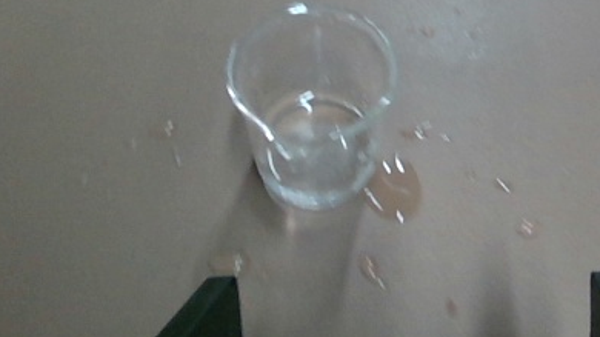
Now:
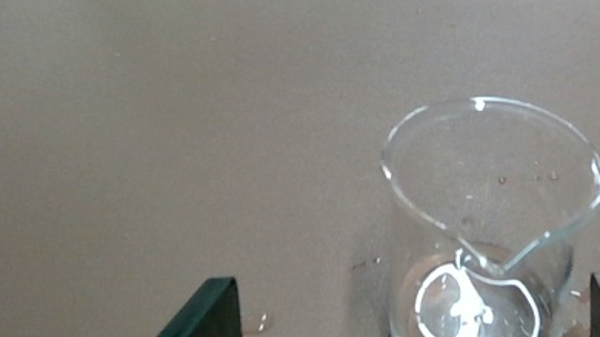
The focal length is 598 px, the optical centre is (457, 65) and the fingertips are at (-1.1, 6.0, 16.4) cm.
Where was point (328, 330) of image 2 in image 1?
[215, 140]
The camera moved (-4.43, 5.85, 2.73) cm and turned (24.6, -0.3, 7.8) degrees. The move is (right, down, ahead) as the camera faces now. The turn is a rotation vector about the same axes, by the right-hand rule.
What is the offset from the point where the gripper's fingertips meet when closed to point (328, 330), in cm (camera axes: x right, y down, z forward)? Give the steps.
Match in image 1: (215, 140)
Lens distortion: small
With the camera's turn undone = (215, 140) rotated by (-24.6, 0.3, -7.8) degrees = (210, 475)
Parallax in y = 475 - 330 = 145 px
Pixels from centre = 475 - 65 = 410 px
Depth = (focal length * move down - pixels from centre * move ahead) / parallax = (598 * 5.85 - 410 * 2.73) / 145 = (3498.3 - 1119.3) / 145 = 2379 / 145 = 16.4 cm
Right of the camera = (x - centre x) * depth / focal length = (328 - 457) * 16.4 / 598 = -3.5 cm
Down from the camera = (y - centre y) * depth / focal length = (330 - 65) * 16.4 / 598 = 7.3 cm
Offset = (right, down, depth) - fingertips = (-3.5, 7.3, 16.4) - (-1.1, 6.0, 16.4) = (-2.4, 1.3, 0.0) cm
Between the fingers? maybe
